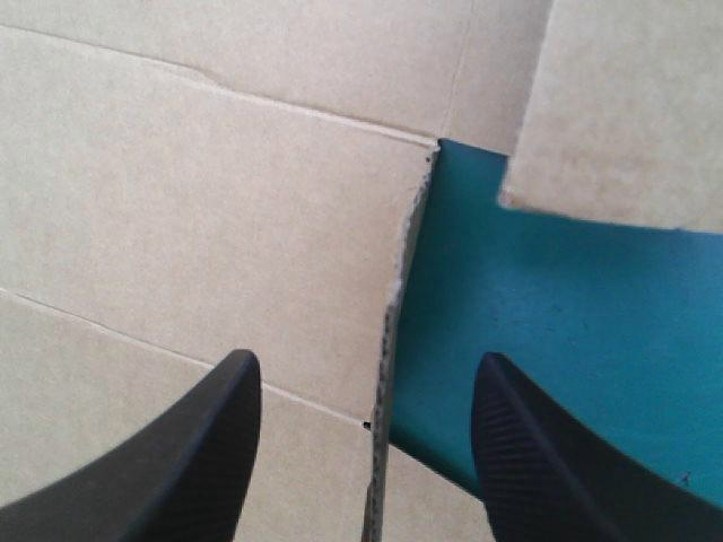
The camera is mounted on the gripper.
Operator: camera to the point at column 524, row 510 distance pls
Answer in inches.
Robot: 3.5
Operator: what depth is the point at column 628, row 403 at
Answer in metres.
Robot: 0.170
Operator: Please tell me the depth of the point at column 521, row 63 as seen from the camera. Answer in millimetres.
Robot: 151
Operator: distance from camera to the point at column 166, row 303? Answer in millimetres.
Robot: 211
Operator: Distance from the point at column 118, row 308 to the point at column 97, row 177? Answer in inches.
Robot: 2.0
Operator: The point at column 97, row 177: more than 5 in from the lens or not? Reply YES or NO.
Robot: YES
